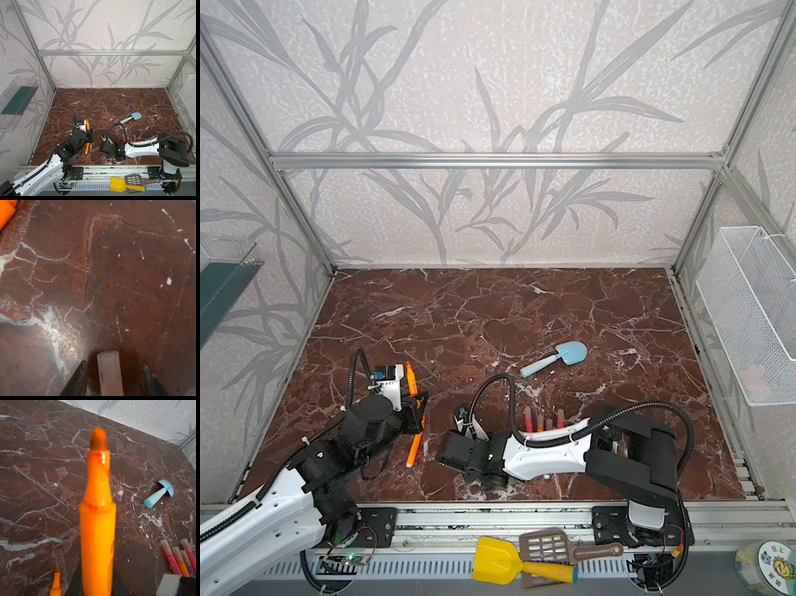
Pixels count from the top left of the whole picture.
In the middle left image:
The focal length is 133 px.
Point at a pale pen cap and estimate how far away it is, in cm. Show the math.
Pixel: (110, 376)
Opposite edges: (99, 381), (121, 379)
Size in the image = √((121 − 99)² + (381 − 379)²) = 22 px
Real size ≈ 1.6 cm
Distance = focal length × real size / size in the image = 133 × 1.6 / 22 = 9.7 cm
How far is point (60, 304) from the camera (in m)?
0.106
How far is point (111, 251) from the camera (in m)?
0.109
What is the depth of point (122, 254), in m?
0.108
